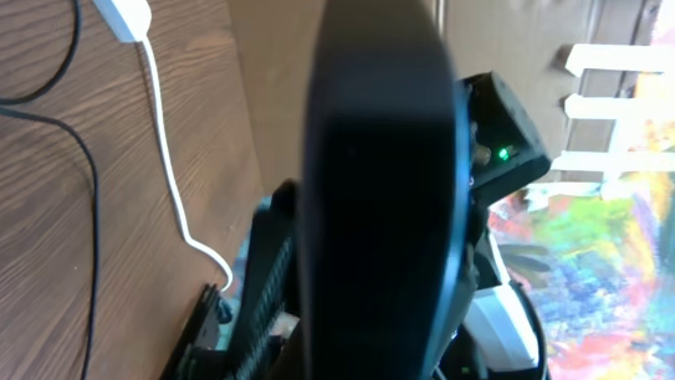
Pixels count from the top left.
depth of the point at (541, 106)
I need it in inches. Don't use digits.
Thirty-five inches
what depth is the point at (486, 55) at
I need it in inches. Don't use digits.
Thirty-four inches
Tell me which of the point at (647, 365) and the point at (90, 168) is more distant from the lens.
The point at (647, 365)
